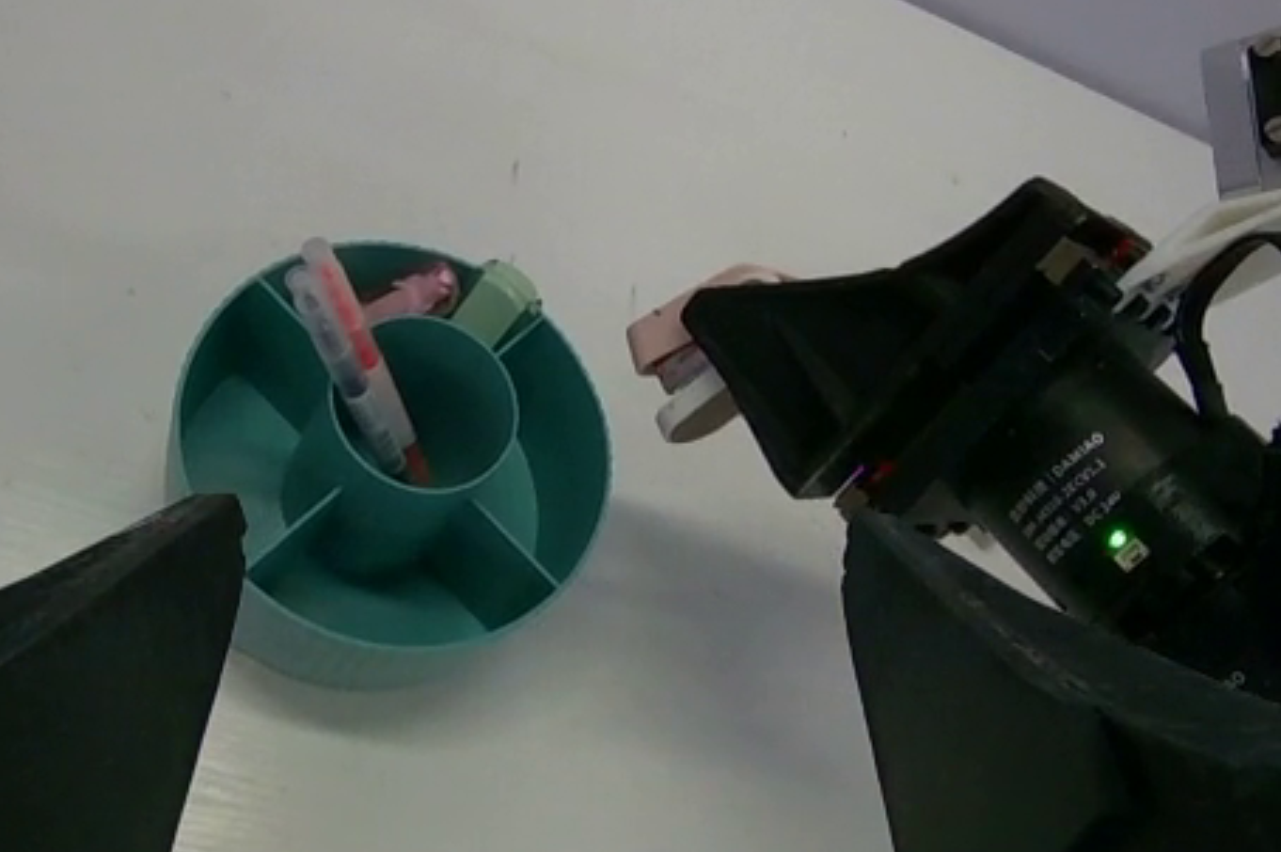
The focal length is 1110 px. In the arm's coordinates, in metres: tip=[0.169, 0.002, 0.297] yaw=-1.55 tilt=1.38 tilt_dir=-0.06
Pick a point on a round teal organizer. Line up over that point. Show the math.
Round teal organizer: at (376, 579)
Where the gripper would land: (239, 810)
Gap right in the image ≈ 0.034 m
Gap up in the image ≈ 0.081 m
Image right, in the arm's axes = (cos(yaw), sin(yaw)) = (cos(-1.55), sin(-1.55)) = (0.021, -1.000)
Image up, in the arm's axes = (-sin(yaw), cos(yaw)) = (1.000, 0.021)
Move = gap right * image right + gap up * image up = 0.034 * (0.021, -1.000) + 0.081 * (1.000, 0.021) = (0.082, -0.032) m
New position = tip + move = (0.169, 0.002) + (0.082, -0.032) = (0.251, -0.030) m
Length of the move = sqrt(0.082^2 + (-0.032)^2) = 0.088 m
Already lined up (within 0.02 m)? 0.088 >= 0.02, so no
